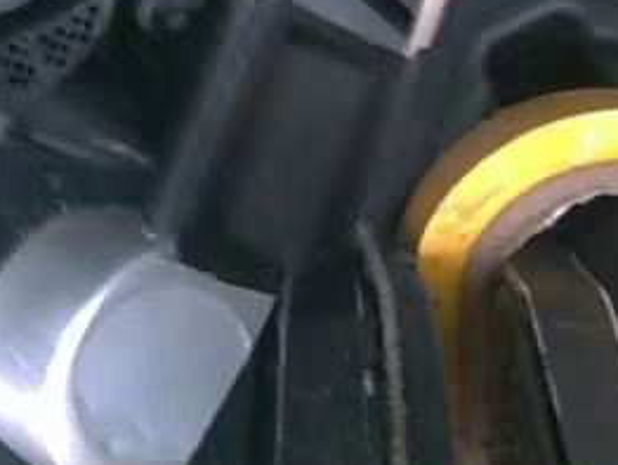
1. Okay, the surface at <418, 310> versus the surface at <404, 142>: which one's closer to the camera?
The surface at <418, 310>.
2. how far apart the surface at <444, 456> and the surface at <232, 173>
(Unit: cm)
5.8 cm.
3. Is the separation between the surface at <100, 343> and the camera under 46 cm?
Yep.
